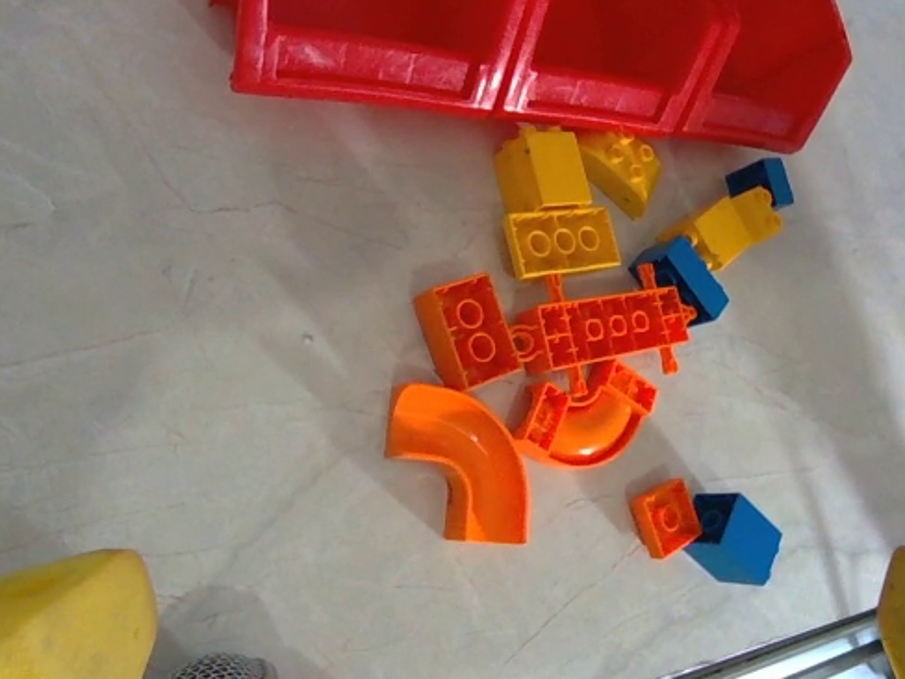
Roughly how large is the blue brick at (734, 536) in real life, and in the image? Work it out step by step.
Physical span ≈ 4.8 cm
Endpoints: (726, 581), (742, 495)
Apparent span = √((742 − 726)² + (581 − 495)²) = 87 px
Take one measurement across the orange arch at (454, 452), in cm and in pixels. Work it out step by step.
Physical span ≈ 8.6 cm
Endpoints: (407, 385), (519, 543)
Apparent span = √((519 − 407)² + (543 − 385)²) = 194 px
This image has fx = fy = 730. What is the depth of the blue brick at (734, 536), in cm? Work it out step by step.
Distance = focal length × physical span ÷ apparent span = 730 × 4.8 ÷ 87 = 40.3 cm
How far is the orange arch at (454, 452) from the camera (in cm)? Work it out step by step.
Distance = focal length × physical span ÷ apparent span = 730 × 8.6 ÷ 194 = 32.4 cm
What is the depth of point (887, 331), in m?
0.547
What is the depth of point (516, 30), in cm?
32.7
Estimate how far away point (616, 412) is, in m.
0.370
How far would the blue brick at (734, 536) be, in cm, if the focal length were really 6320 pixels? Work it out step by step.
Distance = focal length × physical span ÷ apparent span = 6320 × 4.8 ÷ 87 = 348.7 cm
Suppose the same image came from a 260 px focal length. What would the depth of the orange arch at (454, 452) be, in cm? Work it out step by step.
Distance = focal length × physical span ÷ apparent span = 260 × 8.6 ÷ 194 = 11.5 cm
